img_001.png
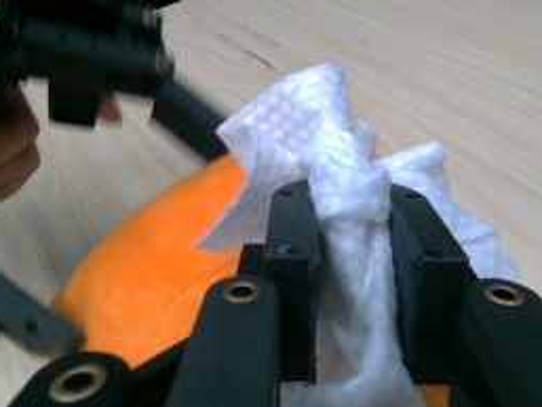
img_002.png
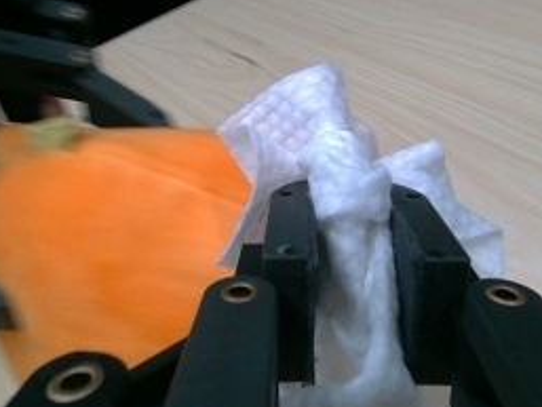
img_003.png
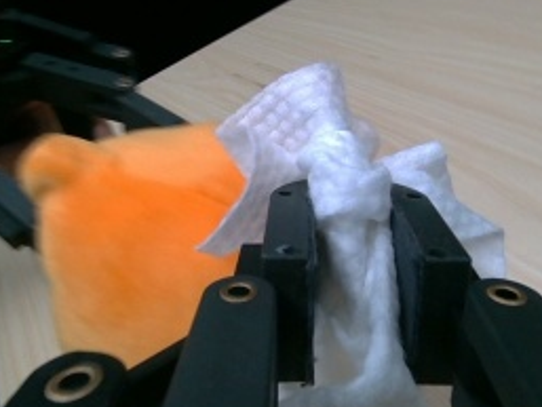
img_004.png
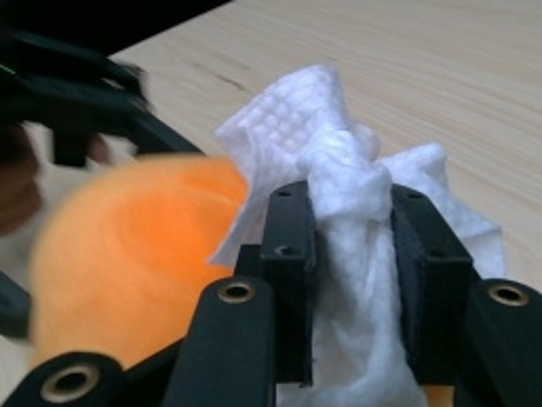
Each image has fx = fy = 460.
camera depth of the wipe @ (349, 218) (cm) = 8.8
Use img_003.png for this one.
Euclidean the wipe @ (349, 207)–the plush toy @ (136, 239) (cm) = 5.7
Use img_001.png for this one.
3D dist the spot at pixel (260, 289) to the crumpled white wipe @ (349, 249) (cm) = 2.5
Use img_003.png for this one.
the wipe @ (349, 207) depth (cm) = 8.9
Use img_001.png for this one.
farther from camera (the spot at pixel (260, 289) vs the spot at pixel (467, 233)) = spot at pixel (467, 233)
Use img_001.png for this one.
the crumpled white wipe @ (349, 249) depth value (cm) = 8.7
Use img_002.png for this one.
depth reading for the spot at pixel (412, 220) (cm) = 8.4
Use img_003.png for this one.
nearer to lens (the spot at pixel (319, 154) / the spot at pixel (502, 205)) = spot at pixel (319, 154)
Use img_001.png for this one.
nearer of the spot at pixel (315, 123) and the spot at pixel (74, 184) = spot at pixel (315, 123)
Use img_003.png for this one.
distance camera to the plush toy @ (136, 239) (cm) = 11.8
